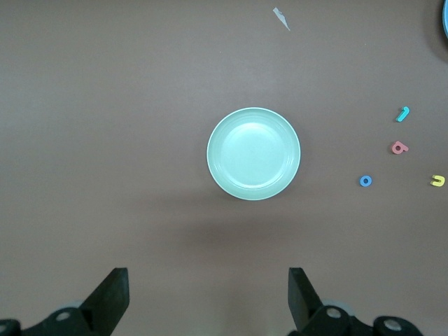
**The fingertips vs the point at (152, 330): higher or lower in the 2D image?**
In the 2D image, the fingertips appear higher than the point at (152, 330).

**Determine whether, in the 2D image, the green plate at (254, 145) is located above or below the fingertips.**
The green plate at (254, 145) appears above the fingertips in the 2D image.

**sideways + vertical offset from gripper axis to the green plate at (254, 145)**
Translate 7.1 centimeters right and 8.1 centimeters up.

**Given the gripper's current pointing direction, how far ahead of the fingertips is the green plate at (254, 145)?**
About 43.5 centimeters.

